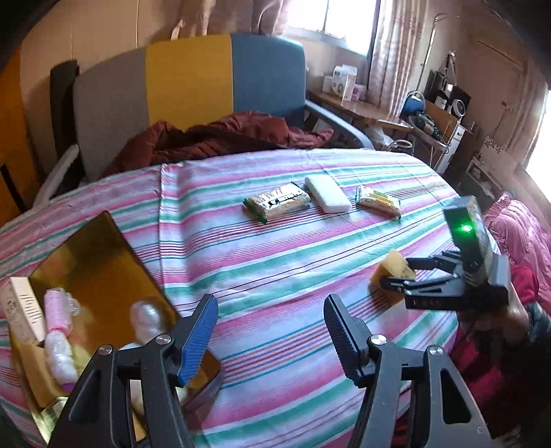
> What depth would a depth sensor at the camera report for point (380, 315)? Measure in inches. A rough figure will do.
Roughly 10 inches
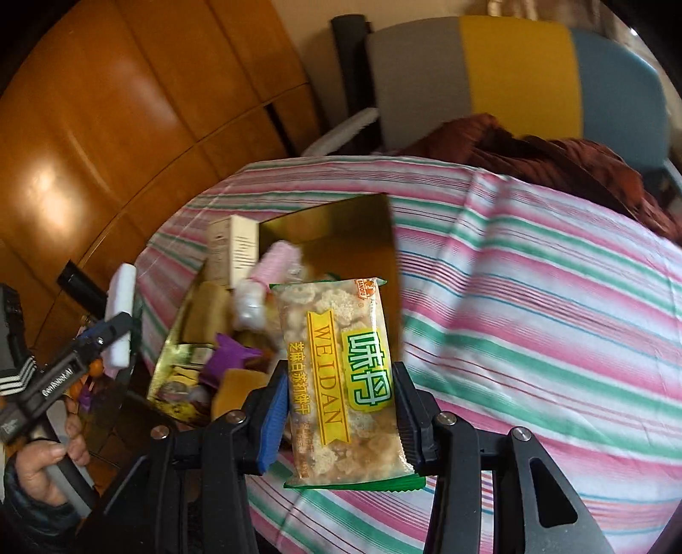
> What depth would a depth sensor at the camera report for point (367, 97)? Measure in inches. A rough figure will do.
Roughly 34 inches
